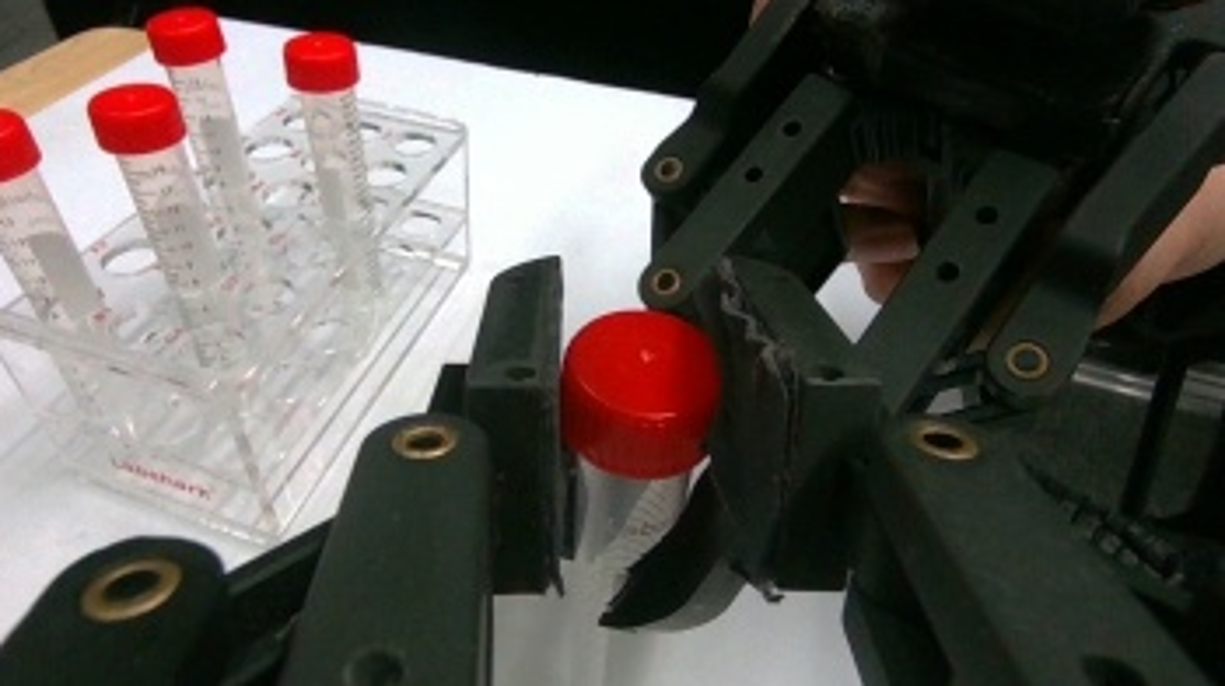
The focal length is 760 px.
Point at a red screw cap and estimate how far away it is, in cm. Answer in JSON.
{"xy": [131, 113], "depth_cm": 18.6}
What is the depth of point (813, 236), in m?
0.147
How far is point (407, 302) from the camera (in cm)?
32.7
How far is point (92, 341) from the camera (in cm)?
20.3
